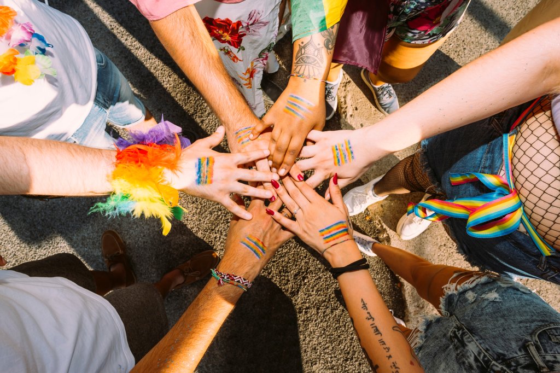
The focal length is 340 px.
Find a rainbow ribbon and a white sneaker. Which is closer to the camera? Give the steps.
Rainbow ribbon: at (485, 206), depth ≈ 66.2 cm
White sneaker: at (412, 225), depth ≈ 110.9 cm
Comparison: 66.2 < 110.9
Answer: rainbow ribbon
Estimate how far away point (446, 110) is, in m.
0.71
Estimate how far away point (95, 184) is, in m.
0.77
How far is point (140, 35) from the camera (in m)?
1.33
